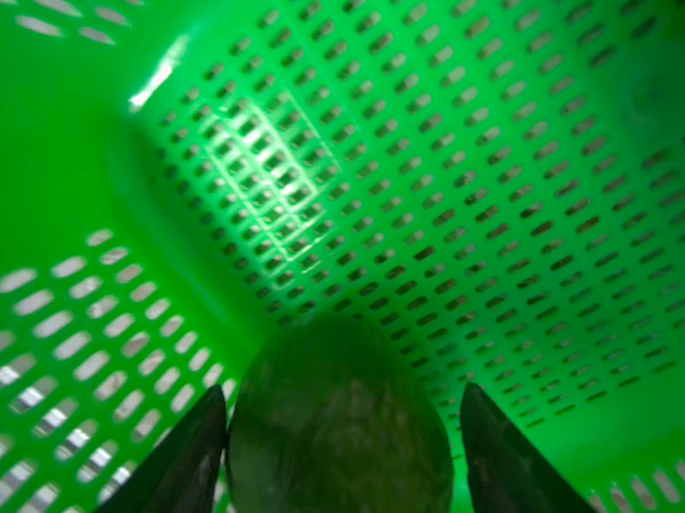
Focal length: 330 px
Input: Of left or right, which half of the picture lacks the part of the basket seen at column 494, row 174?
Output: Left.
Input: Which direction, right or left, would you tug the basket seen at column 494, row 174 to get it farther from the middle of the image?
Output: Right.
